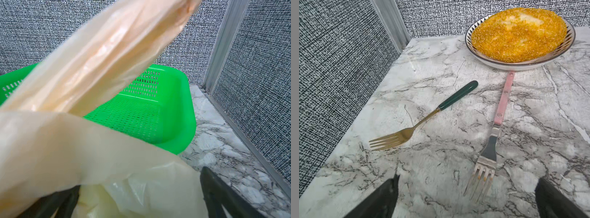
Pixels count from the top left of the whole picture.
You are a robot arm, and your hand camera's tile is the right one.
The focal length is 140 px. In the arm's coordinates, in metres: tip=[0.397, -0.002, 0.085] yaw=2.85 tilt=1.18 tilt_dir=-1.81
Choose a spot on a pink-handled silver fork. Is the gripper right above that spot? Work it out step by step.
Pink-handled silver fork: pixel (495, 142)
Where the gripper would land: (472, 204)
Error right in the image ≈ 0.034 m
Error up in the image ≈ 0.064 m
Image right, in the arm's axes = (cos(yaw), sin(yaw)) = (cos(2.85), sin(2.85)) = (-0.958, 0.287)
Image up, in the arm's axes = (-sin(yaw), cos(yaw)) = (-0.287, -0.958)
Move = error right · image right + error up · image up = 0.034 · (-0.958, 0.287) + 0.064 · (-0.287, -0.958) = (-0.051, -0.052) m
New position = tip + move = (0.397, -0.002) + (-0.051, -0.052) = (0.346, -0.054) m
Distance to move = √((-0.051)² + (-0.052)²) = 0.073 m
Lined up (within 0.02 m)? 0.073 ≥ 0.02, so no
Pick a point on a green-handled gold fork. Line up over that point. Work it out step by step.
Green-handled gold fork: pixel (422, 121)
Where the gripper would land: (472, 204)
Error right in the image ≈ -0.073 m
Error up in the image ≈ 0.105 m
Image right, in the arm's axes = (cos(yaw), sin(yaw)) = (cos(2.85), sin(2.85)) = (-0.958, 0.287)
Image up, in the arm's axes = (-sin(yaw), cos(yaw)) = (-0.287, -0.958)
Move = error right · image right + error up · image up = -0.073 · (-0.958, 0.287) + 0.105 · (-0.287, -0.958) = (0.040, -0.122) m
New position = tip + move = (0.397, -0.002) + (0.040, -0.122) = (0.437, -0.124) m
Distance to move = √(0.040² + (-0.122)²) = 0.128 m
Lined up before the move (within 0.02 m)? 0.128 ≥ 0.02, so no
